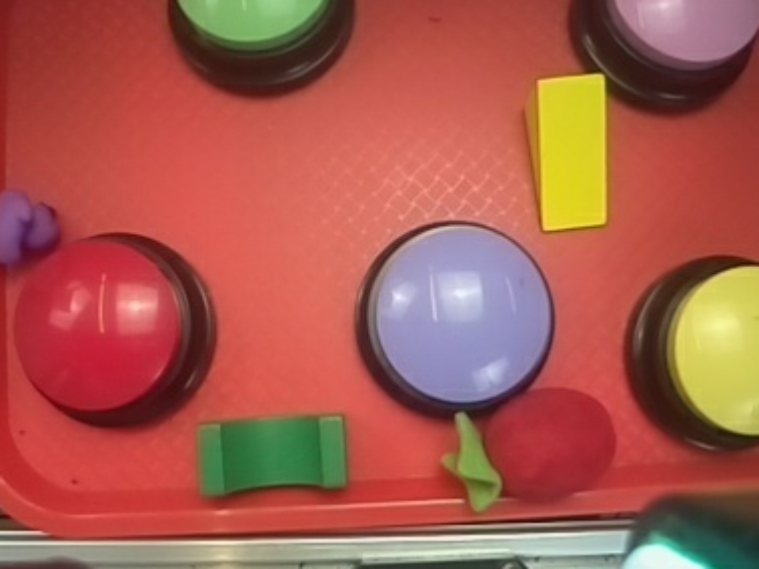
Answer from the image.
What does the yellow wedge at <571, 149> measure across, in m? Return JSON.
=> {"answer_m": 0.033}
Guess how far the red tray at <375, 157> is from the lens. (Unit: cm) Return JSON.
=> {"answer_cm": 30.8}
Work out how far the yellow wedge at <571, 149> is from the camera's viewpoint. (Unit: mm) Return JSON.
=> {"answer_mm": 292}
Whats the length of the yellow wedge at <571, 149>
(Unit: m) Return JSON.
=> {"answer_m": 0.066}
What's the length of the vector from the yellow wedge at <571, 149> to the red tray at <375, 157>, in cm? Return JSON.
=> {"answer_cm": 8.9}
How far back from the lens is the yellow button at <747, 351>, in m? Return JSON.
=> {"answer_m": 0.268}
